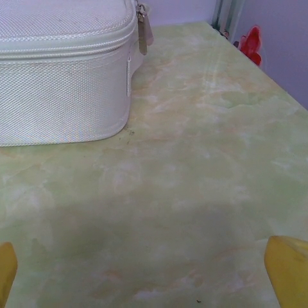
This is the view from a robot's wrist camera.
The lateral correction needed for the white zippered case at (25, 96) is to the left.
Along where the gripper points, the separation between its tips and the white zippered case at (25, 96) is 11 centimetres.
